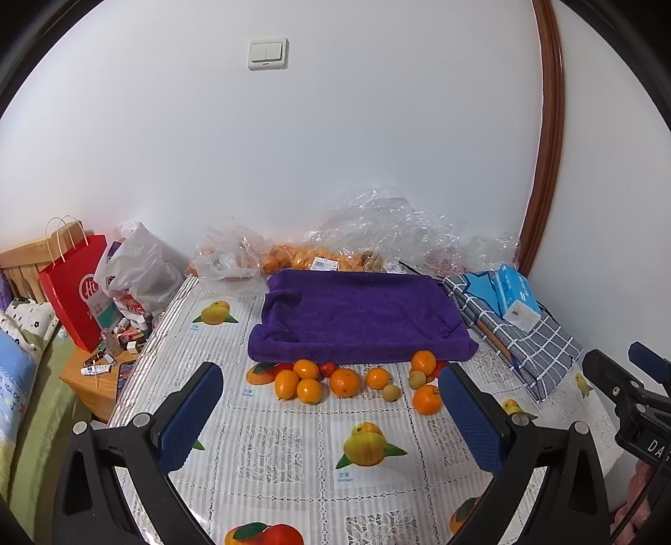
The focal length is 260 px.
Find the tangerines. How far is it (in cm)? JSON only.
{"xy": [345, 382], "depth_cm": 32.3}
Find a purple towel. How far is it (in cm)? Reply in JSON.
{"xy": [361, 318], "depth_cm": 46.6}
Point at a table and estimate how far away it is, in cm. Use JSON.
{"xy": [294, 482], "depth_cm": 22.6}
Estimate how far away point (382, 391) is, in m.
0.328
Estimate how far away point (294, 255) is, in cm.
60.1
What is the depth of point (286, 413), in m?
0.305
